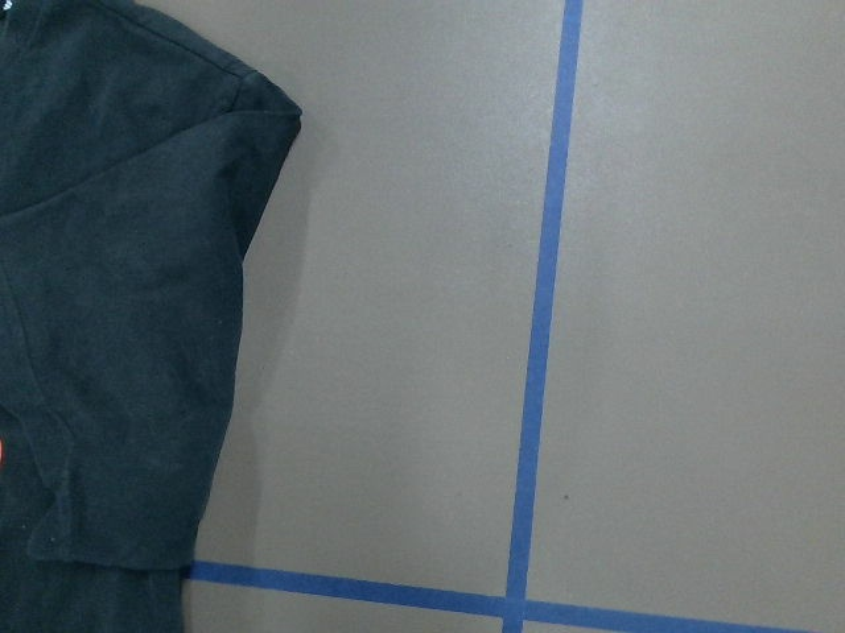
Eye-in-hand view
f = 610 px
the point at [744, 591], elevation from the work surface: 0 centimeters.
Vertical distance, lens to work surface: 32 centimeters.
